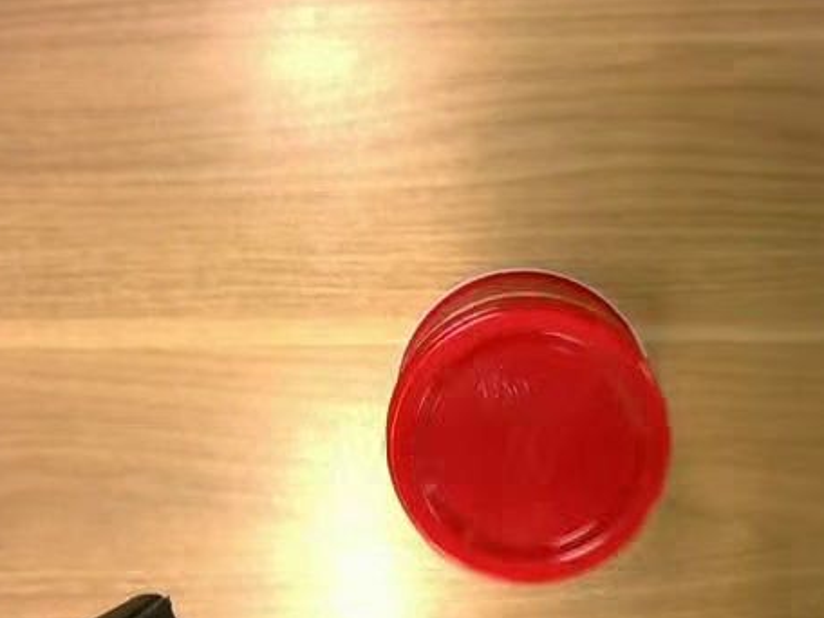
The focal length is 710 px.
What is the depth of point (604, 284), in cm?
26.1
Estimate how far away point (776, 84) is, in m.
0.253
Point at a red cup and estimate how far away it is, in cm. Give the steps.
Pixel: (528, 434)
Edges: (387, 426), (667, 426)
Size in pixels = 667 - 387 = 280 px
Real size: about 6.1 cm
Depth = focal length * real size / size in pixels = 710 * 6.1 / 280 = 15.5 cm
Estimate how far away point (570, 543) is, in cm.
15.7
